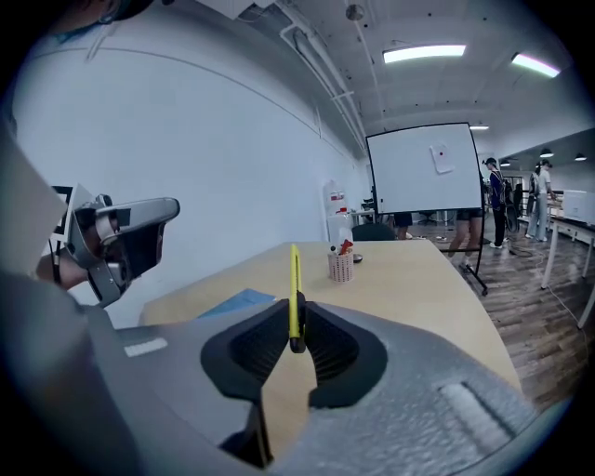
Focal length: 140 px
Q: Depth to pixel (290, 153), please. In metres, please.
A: The camera is 1.277 m from pixel (290, 153).
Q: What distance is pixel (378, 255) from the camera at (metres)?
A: Maybe 0.587 m.
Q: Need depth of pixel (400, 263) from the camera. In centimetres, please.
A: About 47.0 cm from the camera.
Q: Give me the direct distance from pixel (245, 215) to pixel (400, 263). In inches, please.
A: Around 34.0 in.
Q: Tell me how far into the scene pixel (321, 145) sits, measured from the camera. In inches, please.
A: Looks like 75.2 in.
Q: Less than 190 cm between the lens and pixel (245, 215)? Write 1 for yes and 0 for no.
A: 1
